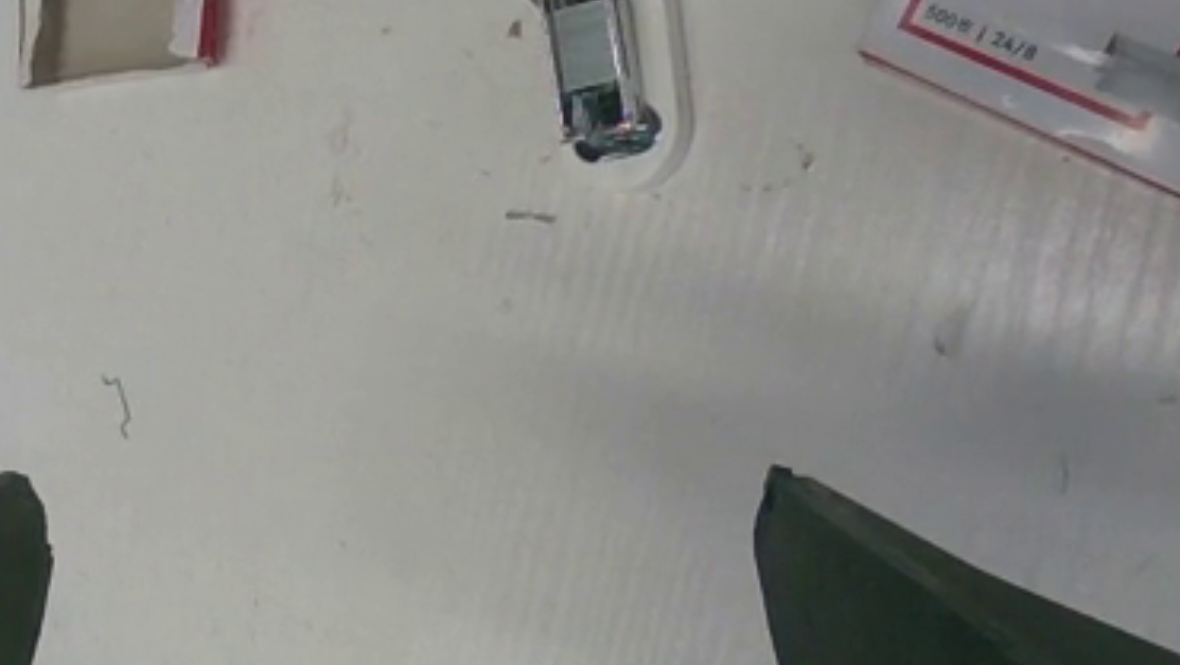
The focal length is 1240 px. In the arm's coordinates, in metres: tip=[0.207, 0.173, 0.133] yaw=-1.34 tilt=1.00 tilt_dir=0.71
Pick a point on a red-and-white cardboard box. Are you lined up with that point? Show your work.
Red-and-white cardboard box: at (1162, 42)
Going straight down, the gripper lands at: (753, 428)
Offset right in the picture ≈ 0.070 m
Offset up in the picture ≈ 0.066 m
Picture right, in the arm's axes = (cos(yaw), sin(yaw)) = (cos(-1.34), sin(-1.34)) = (0.229, -0.973)
Picture up, in the arm's axes = (-sin(yaw), cos(yaw)) = (0.973, 0.229)
Move = offset right × picture right + offset up × picture up = 0.070 × (0.229, -0.973) + 0.066 × (0.973, 0.229) = (0.080, -0.053) m
New position = tip + move = (0.207, 0.173) + (0.080, -0.053) = (0.287, 0.120) m
Length of the move = √(0.080² + (-0.053)²) = 0.096 m
Lined up (within 0.02 m)? 0.096 ≥ 0.02, so no
